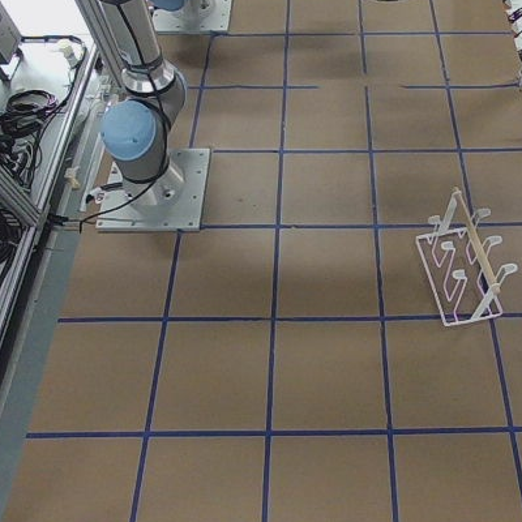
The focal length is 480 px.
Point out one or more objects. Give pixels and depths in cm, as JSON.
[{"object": "white wire cup rack", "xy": [456, 255], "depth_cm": 114.0}]
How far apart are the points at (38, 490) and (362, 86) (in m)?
1.245
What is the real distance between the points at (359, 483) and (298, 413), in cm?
17.4
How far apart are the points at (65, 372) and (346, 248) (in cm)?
66.3
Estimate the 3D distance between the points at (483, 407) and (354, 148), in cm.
72.2
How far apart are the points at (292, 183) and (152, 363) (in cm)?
55.1
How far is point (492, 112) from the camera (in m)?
1.362
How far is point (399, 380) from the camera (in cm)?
99.7
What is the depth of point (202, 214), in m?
1.195
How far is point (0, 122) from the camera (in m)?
2.198
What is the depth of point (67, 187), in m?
2.245
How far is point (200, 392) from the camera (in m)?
0.987
